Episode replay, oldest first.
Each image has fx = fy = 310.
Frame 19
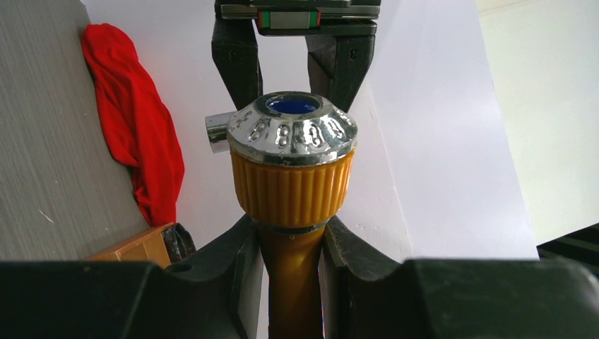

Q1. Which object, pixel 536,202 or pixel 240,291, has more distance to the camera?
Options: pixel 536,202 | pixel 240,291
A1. pixel 536,202

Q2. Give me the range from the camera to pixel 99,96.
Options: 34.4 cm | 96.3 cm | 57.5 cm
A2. 57.5 cm

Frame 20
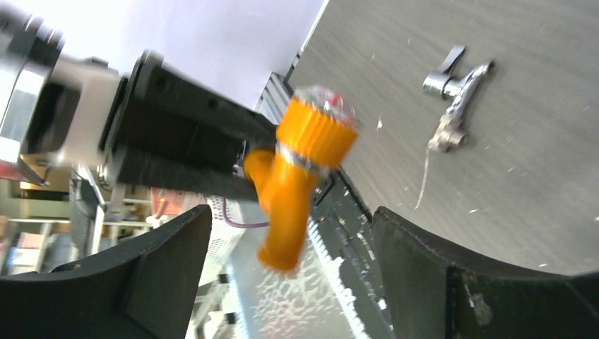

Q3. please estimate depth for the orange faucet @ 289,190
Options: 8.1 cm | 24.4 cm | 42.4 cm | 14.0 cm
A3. 14.0 cm

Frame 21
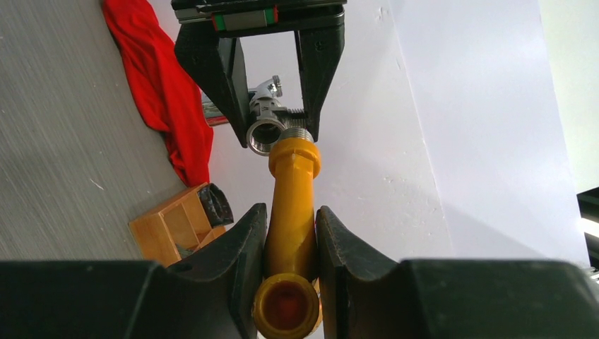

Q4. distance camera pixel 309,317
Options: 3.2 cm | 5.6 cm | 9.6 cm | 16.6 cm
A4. 9.6 cm

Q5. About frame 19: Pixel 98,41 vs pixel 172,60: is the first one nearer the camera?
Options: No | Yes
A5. Yes

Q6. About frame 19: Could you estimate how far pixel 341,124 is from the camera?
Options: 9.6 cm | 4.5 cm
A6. 9.6 cm

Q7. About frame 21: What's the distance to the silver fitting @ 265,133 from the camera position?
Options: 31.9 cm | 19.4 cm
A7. 19.4 cm

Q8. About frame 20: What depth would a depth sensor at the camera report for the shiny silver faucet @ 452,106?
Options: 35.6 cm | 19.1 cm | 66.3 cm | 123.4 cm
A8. 35.6 cm

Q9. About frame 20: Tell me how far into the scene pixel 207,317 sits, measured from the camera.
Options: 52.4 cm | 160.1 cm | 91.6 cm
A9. 91.6 cm

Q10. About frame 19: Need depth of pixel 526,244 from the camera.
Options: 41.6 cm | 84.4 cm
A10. 84.4 cm

